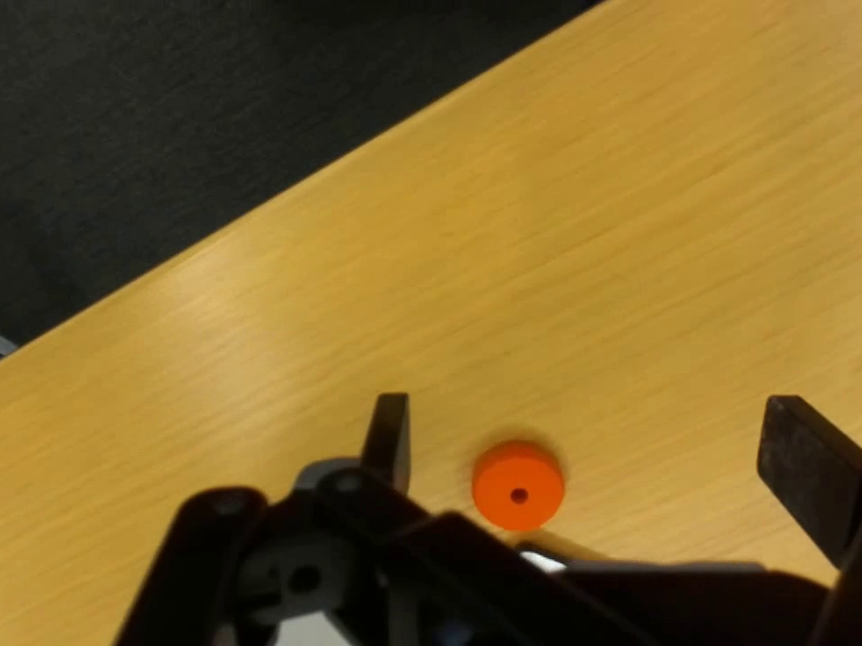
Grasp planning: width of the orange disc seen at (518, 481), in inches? around 1.4 inches
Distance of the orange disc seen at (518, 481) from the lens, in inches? around 10.2 inches
